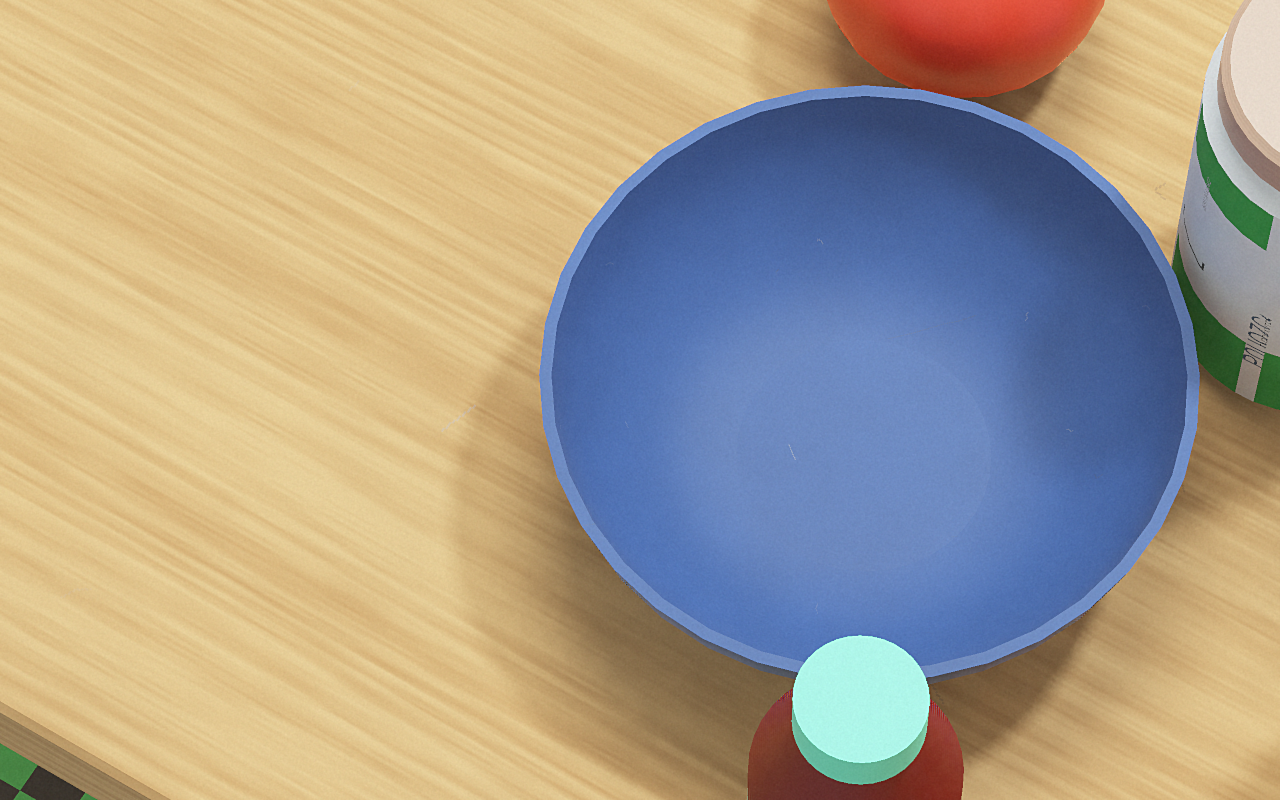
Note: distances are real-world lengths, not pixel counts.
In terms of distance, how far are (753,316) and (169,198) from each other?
15.7cm

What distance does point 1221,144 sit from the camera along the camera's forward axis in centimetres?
121.3

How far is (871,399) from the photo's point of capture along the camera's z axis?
51.05 inches

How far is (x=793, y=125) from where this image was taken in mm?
1287

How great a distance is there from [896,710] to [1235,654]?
0.181m

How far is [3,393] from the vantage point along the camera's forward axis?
1305mm

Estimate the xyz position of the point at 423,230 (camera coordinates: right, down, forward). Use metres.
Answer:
(-0.056, -0.044, 1.323)

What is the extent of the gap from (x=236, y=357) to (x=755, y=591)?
5.90 inches

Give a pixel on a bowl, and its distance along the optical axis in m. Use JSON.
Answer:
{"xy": [869, 381], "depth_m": 1.299}

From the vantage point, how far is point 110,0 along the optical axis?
4.442ft

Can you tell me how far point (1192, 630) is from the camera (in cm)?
127.3

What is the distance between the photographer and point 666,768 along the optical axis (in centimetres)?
125.9

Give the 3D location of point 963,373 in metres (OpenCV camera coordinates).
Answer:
(0.082, -0.007, 1.299)

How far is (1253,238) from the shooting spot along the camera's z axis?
1.222 meters

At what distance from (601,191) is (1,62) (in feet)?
0.536
